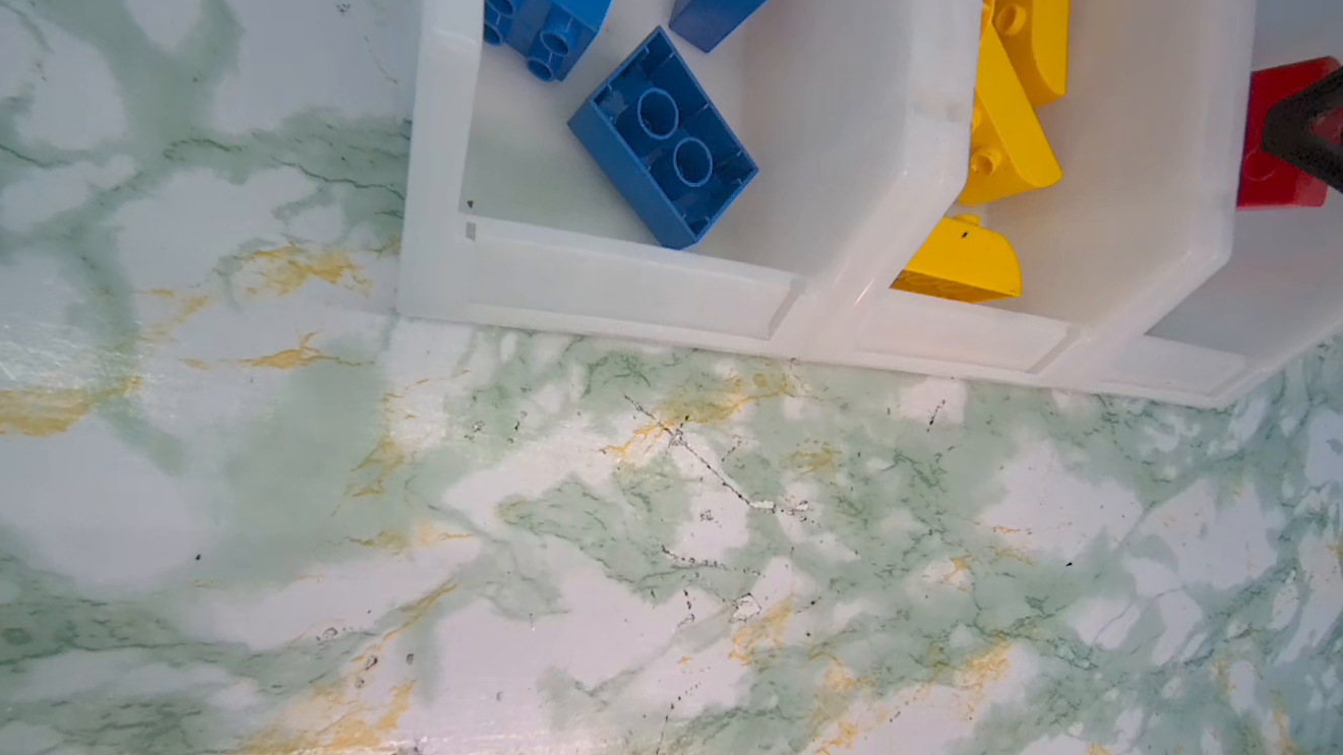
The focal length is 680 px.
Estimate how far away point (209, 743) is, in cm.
18.3
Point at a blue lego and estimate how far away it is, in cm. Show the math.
Position in the image: (653, 130)
Edge pixels: (613, 184), (713, 107)
Span in the image = sqrt((713 - 613)^2 + (184 - 107)^2) = 126 px
Physical span ≈ 3.7 cm
Depth = focal length * physical span / span in the image = 680 * 3.7 / 126 = 20.0 cm
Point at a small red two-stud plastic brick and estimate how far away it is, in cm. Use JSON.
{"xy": [1276, 185], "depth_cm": 26.1}
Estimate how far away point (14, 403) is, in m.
0.161
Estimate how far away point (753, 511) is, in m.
0.250
